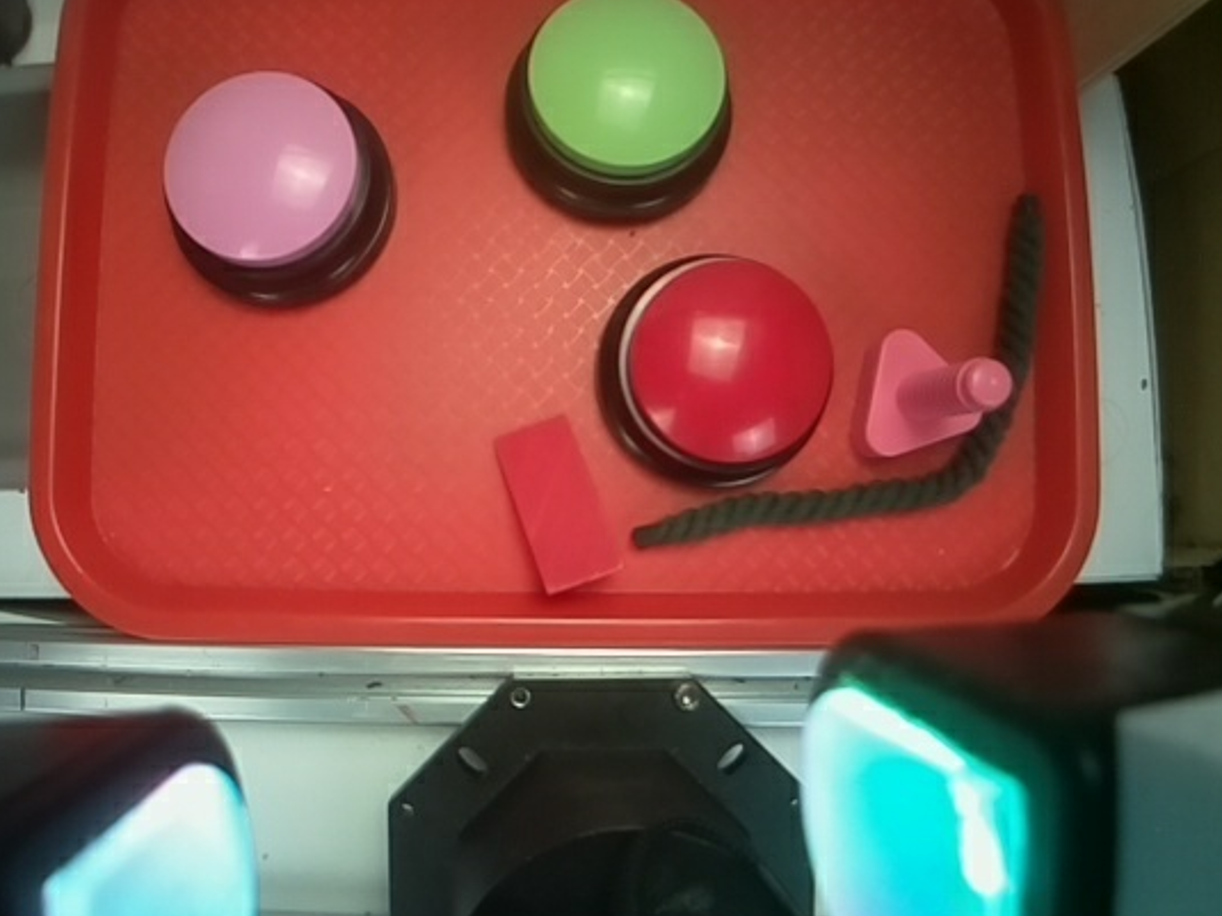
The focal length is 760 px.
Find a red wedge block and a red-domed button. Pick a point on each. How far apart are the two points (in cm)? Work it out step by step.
Red wedge block: at (556, 503), depth ≈ 28.3 cm
Red-domed button: at (727, 359), depth ≈ 25.8 cm
Offset across the image ≈ 7.7 cm
Depth offset = 28.3 − 25.8 = 2.5 cm
Distance = √(offset across the image² + depth offset²) = √(7.7² + 2.5²) = 8.1 cm
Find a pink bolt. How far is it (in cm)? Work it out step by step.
Pixel: (933, 394)
Edges: (868, 385), (978, 422)
Apparent span = √((978 − 868)² + (422 − 385)²) = 116 px
Actual span ≈ 4.2 cm
Depth = focal length × actual span / apparent span = 760 × 4.2 / 116 = 27.5 cm
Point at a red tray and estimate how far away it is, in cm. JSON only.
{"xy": [300, 542], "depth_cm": 28.5}
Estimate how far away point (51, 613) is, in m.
0.29
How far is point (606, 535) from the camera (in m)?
0.28
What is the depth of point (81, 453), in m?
0.28
